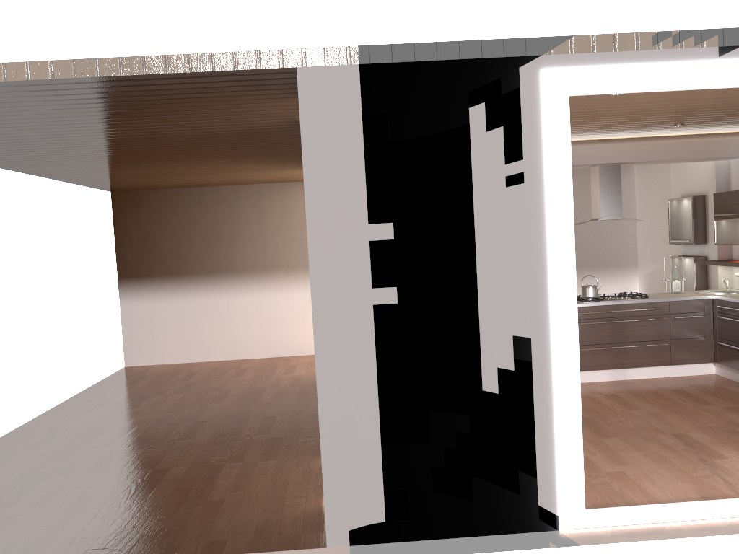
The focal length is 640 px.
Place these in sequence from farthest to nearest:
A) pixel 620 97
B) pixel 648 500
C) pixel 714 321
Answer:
pixel 714 321 > pixel 620 97 > pixel 648 500

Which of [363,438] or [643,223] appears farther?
[643,223]

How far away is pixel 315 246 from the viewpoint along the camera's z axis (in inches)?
140

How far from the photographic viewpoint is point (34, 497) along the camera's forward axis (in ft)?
15.4

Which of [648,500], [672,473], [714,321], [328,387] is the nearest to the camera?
[328,387]

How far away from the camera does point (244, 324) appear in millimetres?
9948

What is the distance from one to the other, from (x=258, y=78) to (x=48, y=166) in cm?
405

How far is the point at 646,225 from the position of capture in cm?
974

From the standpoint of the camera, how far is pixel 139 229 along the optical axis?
981cm

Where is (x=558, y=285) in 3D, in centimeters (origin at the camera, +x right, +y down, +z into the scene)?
(107, 5, 362)

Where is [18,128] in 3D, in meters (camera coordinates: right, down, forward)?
(-2.56, -1.09, 4.67)

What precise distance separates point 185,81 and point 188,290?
6.59 metres

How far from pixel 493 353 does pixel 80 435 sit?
4.53 metres

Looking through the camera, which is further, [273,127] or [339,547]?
[273,127]

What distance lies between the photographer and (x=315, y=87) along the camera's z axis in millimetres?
3505

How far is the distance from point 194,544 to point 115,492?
1.22m

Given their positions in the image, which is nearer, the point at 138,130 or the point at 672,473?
the point at 672,473

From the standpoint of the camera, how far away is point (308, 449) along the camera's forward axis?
5.41m

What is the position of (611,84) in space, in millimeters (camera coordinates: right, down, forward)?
(1359, -1080, 3593)

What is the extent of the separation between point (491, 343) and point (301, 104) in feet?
5.59

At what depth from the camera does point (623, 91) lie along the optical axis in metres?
3.60

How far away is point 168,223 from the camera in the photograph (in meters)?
9.81

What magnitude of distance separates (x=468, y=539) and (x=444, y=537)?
0.44 ft
